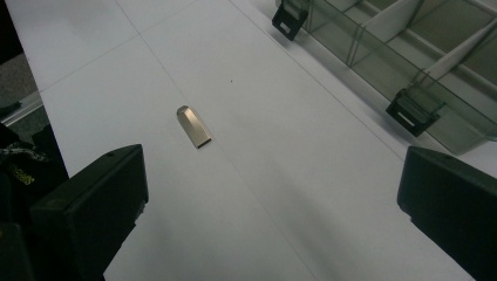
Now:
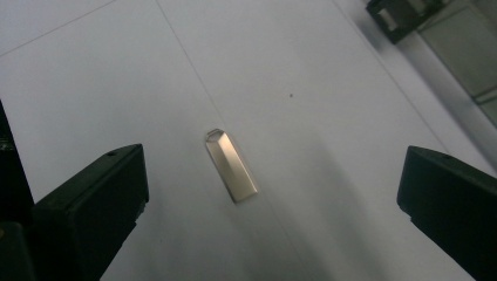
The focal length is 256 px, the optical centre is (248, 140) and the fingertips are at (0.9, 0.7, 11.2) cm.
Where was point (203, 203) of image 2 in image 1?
[175, 151]
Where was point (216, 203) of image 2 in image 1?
[184, 150]
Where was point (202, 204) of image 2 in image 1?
[175, 152]
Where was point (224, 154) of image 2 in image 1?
[189, 120]
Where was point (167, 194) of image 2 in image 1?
[153, 150]
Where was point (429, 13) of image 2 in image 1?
[303, 18]
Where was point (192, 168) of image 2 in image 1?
[168, 131]
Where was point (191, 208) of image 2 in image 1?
[168, 156]
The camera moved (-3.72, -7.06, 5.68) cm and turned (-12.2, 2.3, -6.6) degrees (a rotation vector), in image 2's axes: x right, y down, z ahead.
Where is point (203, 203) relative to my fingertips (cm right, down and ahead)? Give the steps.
Match in image 1: (175, 151)
Lens distortion: small
With the camera's turn undone = (175, 151) rotated by (12.2, -2.3, 6.6) degrees = (165, 87)
Shift in y = 87 - 203 = -116 px
Pixels from centre = 87 - 140 = -53 px
Depth = (focal length · move down - pixels from centre · move ahead) / shift = (256 · (-7.06) - (-53) · 5.68) / (-116) = (-1807.36 - (-301.04)) / (-116) = -1506.32 / (-116) = 13.0 cm
Right of the camera = (x - centre x) · depth / focal length = (203 - 248) · 13.0 / 256 = -2.3 cm
Down from the camera = (y - centre y) · depth / focal length = (203 - 140) · 13.0 / 256 = 3.2 cm
Offset = (right, down, depth) - fingertips = (-2.3, 3.2, 13.0) - (0.9, 0.7, 11.2) = (-3.2, 2.5, 1.8) cm
Would the fingertips close on that exact spot? no
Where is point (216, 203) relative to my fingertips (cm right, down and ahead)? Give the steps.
Match in image 1: (184, 150)
Lens distortion: small
With the camera's turn undone = (184, 150) rotated by (12.2, -2.3, 6.6) degrees = (174, 87)
Shift in y = 87 - 203 = -116 px
Pixels from centre = 87 - 140 = -53 px
Depth = (focal length · move down - pixels from centre · move ahead) / shift = (256 · (-7.06) - (-53) · 5.68) / (-116) = (-1807.36 - (-301.04)) / (-116) = -1506.32 / (-116) = 13.0 cm
Right of the camera = (x - centre x) · depth / focal length = (216 - 248) · 13.0 / 256 = -1.6 cm
Down from the camera = (y - centre y) · depth / focal length = (203 - 140) · 13.0 / 256 = 3.2 cm
Offset = (right, down, depth) - fingertips = (-1.6, 3.2, 13.0) - (0.9, 0.7, 11.2) = (-2.5, 2.5, 1.8) cm
Would the fingertips close on that exact spot? no
